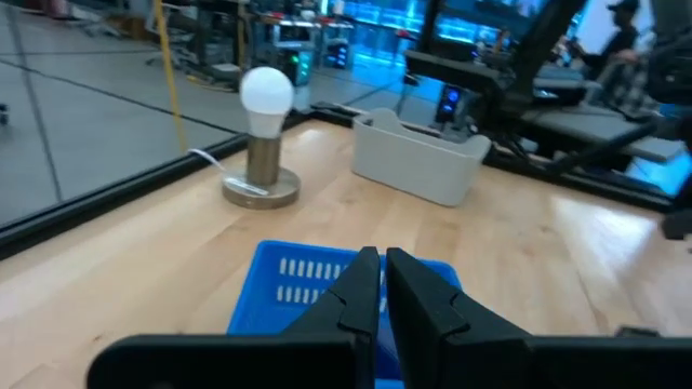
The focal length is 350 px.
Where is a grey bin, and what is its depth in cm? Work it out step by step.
Pixel: (426, 165)
Endpoints: (355, 140), (475, 173)
Apparent size = √((475 − 355)² + (173 − 140)²) = 124 px
True size ≈ 17.8 cm
Depth = focal length × true size / apparent size = 350 × 17.8 / 124 = 50.2 cm
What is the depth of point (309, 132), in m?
0.700
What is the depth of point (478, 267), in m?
0.388
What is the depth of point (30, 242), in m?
0.298
